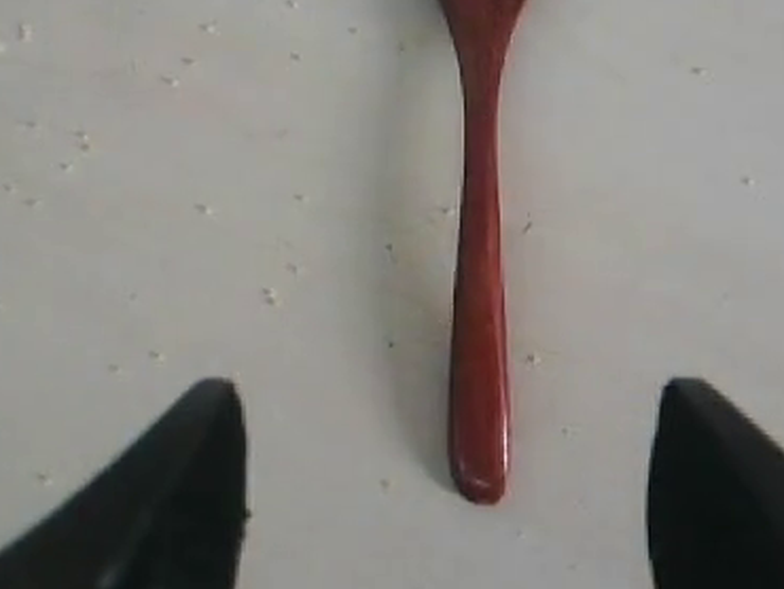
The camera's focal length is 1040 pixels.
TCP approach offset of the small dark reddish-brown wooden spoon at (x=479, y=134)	0.156m.
